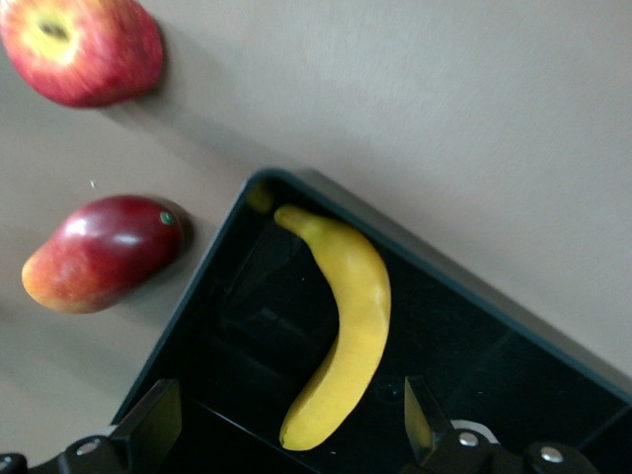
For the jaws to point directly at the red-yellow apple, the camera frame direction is up.
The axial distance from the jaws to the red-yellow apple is 5 centimetres.
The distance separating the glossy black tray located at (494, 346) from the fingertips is 18 centimetres.
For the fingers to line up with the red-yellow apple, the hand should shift 11 centimetres left.
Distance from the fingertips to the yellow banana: 7 centimetres.
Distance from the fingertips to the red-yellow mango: 15 centimetres.
